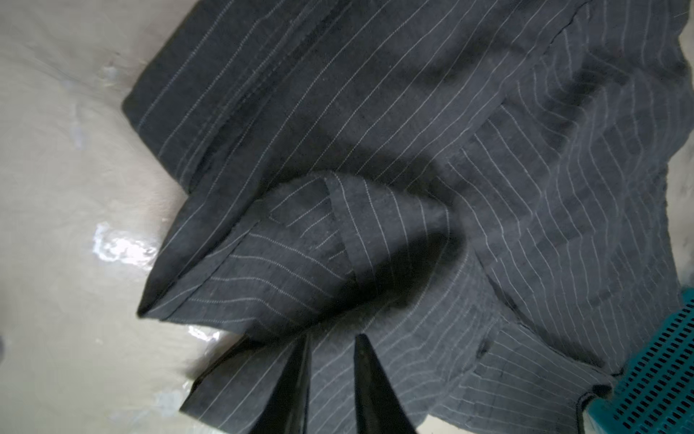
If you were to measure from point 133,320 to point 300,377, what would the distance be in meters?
0.112

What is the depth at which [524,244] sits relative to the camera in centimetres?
21.2

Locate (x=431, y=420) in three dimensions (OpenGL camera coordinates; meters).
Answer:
(0.101, -0.202, -0.249)

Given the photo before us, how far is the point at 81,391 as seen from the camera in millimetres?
129

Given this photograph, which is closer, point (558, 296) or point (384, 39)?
point (384, 39)

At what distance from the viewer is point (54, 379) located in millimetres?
123

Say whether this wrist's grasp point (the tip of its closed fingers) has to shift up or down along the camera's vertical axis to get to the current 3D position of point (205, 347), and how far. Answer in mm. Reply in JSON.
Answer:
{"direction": "down", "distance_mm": 27}

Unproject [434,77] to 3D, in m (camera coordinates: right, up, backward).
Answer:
(0.055, 0.068, -0.133)

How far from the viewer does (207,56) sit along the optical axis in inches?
4.04

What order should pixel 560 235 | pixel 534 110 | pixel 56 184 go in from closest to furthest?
pixel 56 184
pixel 534 110
pixel 560 235

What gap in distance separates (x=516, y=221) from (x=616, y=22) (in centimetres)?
14.2

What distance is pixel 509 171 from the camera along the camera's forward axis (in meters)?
0.162

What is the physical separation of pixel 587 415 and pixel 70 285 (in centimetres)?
71.2

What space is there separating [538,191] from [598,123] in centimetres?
7.2

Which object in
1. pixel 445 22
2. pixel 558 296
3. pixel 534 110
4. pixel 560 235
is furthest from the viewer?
pixel 558 296

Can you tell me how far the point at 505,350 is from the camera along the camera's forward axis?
24.3cm

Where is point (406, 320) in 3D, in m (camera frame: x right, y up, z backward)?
(0.039, -0.056, -0.131)

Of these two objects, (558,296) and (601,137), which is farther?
(558,296)

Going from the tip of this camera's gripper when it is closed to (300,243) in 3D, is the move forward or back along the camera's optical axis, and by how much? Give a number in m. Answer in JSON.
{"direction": "forward", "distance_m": 0.042}

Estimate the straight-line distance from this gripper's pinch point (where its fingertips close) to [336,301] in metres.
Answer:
0.059

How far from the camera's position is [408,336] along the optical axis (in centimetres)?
13.4

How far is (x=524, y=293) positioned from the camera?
23.0cm

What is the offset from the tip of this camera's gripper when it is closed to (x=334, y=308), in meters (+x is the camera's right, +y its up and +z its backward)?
(0.001, -0.008, -0.059)

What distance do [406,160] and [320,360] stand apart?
113mm

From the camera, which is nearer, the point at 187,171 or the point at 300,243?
the point at 187,171

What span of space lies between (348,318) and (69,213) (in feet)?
0.454

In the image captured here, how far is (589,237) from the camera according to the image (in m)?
0.226
